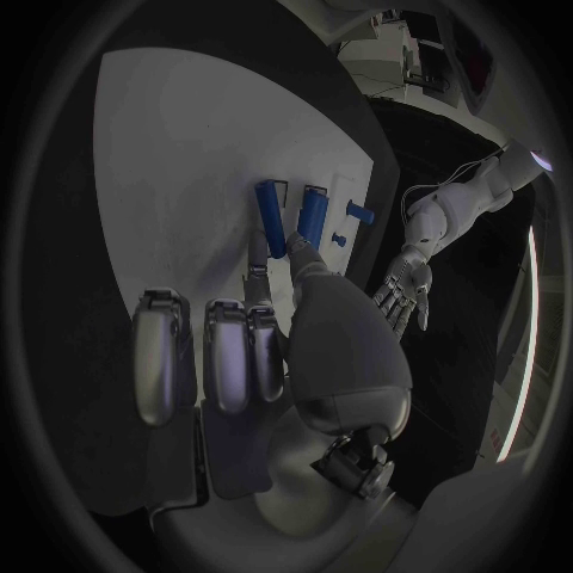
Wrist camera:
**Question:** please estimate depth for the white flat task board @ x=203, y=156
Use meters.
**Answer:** roughly 0.086 meters

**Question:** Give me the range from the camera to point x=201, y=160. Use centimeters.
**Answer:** roughly 8.6 centimeters

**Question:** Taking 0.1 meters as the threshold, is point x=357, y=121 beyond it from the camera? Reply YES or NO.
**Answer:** YES

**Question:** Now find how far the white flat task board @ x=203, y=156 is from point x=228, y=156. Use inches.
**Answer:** roughly 0.7 inches

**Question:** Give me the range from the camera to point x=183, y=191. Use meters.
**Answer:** roughly 0.086 meters

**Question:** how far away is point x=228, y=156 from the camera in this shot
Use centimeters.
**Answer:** roughly 9.8 centimeters

